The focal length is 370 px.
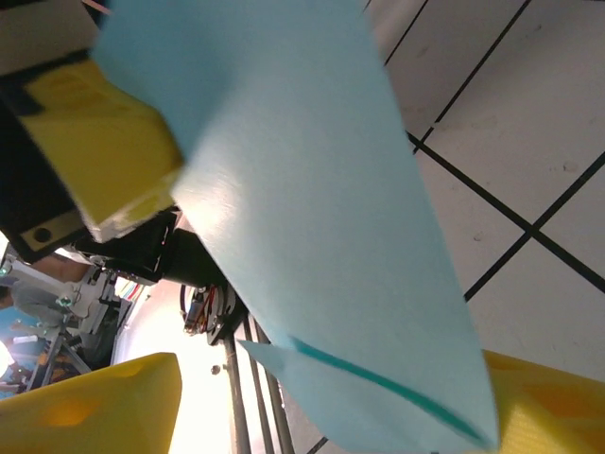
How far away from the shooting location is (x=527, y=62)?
0.635 feet

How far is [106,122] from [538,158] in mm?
178

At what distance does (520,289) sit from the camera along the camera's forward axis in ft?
0.53

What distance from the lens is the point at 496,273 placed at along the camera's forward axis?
0.17 metres

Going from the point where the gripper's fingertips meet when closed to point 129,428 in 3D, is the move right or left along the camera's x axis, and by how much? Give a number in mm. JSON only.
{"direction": "left", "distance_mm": 35}

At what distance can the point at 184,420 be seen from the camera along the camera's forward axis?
416mm

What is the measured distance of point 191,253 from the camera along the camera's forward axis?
0.42 meters

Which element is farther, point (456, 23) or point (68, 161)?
point (456, 23)

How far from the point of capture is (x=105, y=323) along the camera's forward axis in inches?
49.57

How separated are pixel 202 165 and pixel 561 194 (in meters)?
0.15

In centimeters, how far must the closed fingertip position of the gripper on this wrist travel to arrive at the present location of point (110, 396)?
4.5

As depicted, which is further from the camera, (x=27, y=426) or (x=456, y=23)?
(x=456, y=23)

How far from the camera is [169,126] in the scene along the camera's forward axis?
0.304 feet

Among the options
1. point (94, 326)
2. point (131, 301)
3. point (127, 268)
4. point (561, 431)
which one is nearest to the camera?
point (561, 431)

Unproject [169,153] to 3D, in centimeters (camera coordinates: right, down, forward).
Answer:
(-3.4, -2.0, 9.6)

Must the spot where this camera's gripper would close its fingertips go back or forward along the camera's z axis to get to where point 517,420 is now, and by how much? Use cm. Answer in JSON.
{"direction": "back", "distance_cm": 3.0}

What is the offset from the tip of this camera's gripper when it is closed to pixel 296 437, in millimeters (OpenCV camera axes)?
(-6, 105, 157)

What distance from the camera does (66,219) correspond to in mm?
156

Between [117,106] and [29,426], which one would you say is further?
[117,106]

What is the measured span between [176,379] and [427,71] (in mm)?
254

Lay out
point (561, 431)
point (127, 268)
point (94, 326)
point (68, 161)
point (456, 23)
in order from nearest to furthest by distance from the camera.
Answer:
point (561, 431) < point (68, 161) < point (456, 23) < point (127, 268) < point (94, 326)

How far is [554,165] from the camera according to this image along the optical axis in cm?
16.5

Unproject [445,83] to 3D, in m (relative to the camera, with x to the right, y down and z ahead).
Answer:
(0.093, -0.095, 0.241)

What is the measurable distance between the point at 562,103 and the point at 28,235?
0.24m

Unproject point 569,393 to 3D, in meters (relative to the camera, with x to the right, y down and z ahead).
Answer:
(0.050, 0.030, 0.069)

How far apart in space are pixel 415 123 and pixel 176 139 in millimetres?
199

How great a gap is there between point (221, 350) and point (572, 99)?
1.164ft
